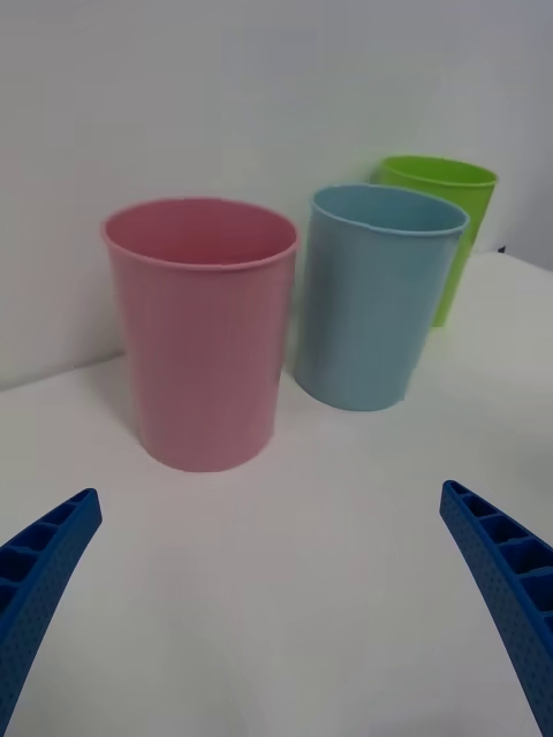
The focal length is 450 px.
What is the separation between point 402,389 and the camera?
1.839 ft

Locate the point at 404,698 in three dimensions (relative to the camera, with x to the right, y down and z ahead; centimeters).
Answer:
(8.8, 22.2, 30.4)

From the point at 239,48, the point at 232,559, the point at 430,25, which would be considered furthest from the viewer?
the point at 430,25

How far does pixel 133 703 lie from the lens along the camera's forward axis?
11.59 inches

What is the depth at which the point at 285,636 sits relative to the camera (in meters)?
0.333

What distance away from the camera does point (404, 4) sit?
55.4 cm

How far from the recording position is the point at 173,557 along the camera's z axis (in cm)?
38.1

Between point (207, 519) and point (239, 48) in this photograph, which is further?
point (239, 48)

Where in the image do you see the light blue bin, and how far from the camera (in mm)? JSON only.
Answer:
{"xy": [373, 294], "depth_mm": 457}

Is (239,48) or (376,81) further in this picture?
(376,81)

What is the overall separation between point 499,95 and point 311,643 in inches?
33.26

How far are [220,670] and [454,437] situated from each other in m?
0.349

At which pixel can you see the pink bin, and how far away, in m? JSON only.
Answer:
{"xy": [206, 335], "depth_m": 0.356}

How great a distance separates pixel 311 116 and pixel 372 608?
0.553m

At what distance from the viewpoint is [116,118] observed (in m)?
0.449

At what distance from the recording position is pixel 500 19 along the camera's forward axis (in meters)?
0.652

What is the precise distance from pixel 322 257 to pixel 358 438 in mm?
204

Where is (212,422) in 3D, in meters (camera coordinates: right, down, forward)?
(-0.057, 0.047, 0.416)

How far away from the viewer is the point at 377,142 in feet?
2.135
